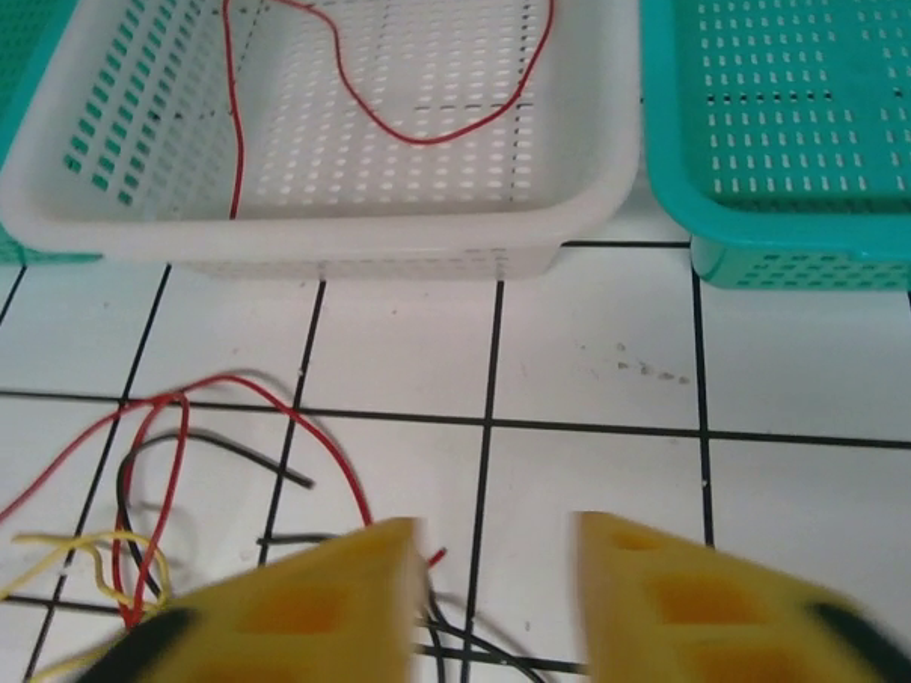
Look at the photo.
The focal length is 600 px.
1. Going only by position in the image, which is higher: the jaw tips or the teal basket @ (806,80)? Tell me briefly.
In the image, the teal basket @ (806,80) appears higher than the jaw tips.
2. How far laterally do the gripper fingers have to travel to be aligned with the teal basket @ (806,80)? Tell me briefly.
Approximately 18.3 centimetres right.
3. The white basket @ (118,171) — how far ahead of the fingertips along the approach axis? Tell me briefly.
Estimated 22.8 centimetres.
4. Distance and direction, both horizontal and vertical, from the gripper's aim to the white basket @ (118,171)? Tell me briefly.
I'd say 18.3 centimetres left and 1.1 centimetres up.
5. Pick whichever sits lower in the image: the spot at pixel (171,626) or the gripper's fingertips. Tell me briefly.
In the image, the spot at pixel (171,626) appears lower than the gripper's fingertips.
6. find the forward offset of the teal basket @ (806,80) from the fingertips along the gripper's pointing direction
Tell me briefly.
About 30.0 centimetres.
